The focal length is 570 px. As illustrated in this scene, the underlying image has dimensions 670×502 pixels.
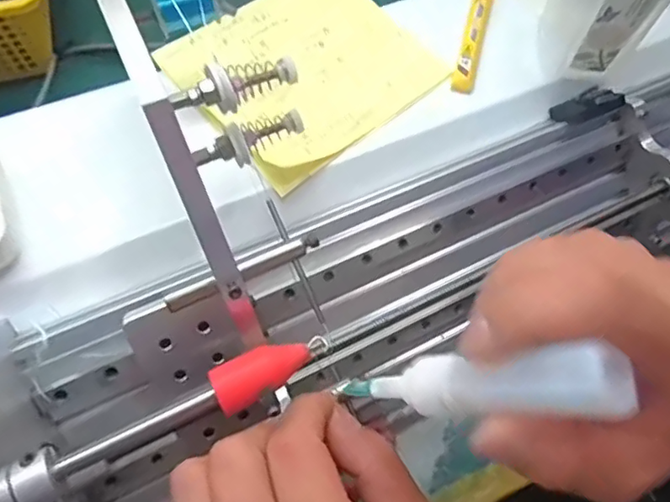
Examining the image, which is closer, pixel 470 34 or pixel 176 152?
pixel 176 152

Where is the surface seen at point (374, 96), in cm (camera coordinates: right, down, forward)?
(2.6, -10.3, 37.3)

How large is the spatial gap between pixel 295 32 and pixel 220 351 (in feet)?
0.724

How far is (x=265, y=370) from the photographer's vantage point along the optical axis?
0.809 ft

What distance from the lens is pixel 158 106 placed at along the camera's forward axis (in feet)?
0.710

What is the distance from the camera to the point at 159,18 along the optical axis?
30.7cm

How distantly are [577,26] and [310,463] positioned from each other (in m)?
0.322

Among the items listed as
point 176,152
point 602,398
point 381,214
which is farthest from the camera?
point 381,214

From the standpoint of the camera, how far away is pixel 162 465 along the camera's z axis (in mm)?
343

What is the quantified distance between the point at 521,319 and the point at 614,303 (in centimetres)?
2.8

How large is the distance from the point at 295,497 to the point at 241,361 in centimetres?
5.7

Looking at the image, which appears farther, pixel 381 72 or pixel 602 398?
pixel 381 72

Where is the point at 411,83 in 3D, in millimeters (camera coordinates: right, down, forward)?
(51, -113, 375)

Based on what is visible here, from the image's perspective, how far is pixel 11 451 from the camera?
30.5 cm

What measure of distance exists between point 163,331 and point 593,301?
0.215 metres

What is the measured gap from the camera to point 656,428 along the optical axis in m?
0.188

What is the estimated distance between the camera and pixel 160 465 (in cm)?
34.2

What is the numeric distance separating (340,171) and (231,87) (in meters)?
0.111

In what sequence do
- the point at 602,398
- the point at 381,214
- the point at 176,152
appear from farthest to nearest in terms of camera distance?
the point at 381,214 → the point at 176,152 → the point at 602,398

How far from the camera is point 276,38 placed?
390mm

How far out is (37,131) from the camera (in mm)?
356

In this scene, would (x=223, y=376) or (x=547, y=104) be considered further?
(x=547, y=104)

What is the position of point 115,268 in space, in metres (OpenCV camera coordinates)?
(-0.121, 0.009, 0.334)
